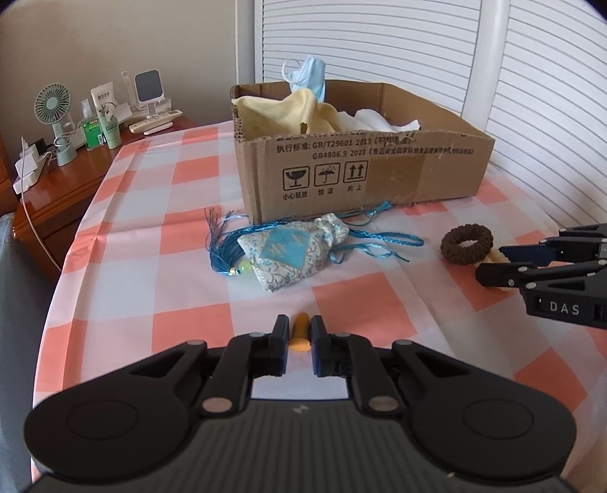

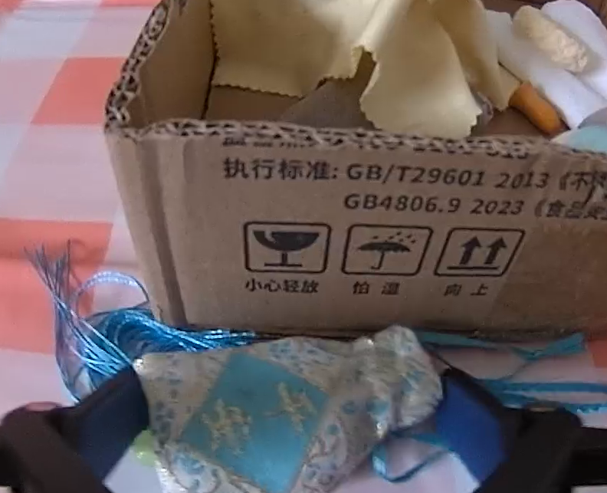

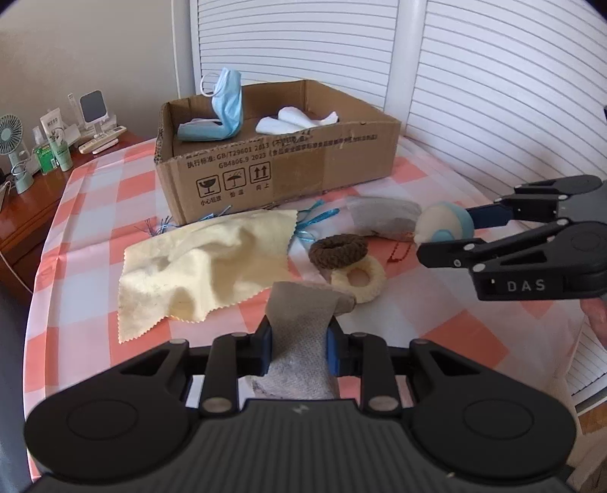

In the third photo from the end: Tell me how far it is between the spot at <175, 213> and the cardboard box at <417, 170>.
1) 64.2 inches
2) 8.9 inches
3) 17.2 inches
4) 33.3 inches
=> 2
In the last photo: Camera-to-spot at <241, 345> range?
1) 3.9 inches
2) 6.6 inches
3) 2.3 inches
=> 1
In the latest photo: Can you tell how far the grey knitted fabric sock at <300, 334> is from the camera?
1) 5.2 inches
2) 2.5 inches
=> 1
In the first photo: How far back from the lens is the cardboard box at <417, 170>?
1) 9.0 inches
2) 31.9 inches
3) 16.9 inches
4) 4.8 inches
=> 1
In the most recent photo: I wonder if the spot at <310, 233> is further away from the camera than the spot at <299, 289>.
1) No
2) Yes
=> 2
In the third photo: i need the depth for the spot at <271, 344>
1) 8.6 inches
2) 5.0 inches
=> 2
